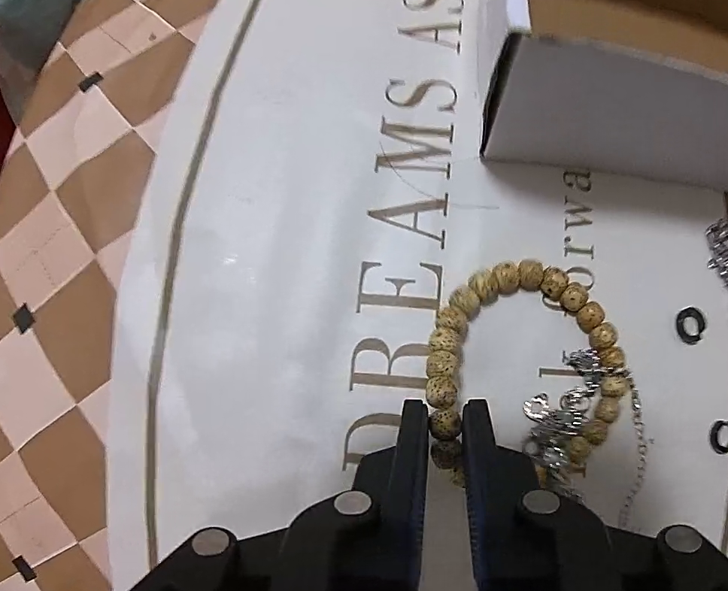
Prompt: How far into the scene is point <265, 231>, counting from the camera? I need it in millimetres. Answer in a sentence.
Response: It's 166 mm away.

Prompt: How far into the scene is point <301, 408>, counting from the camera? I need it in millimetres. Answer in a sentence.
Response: It's 152 mm away.

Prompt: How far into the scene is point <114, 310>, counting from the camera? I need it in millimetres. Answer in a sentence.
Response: It's 166 mm away.

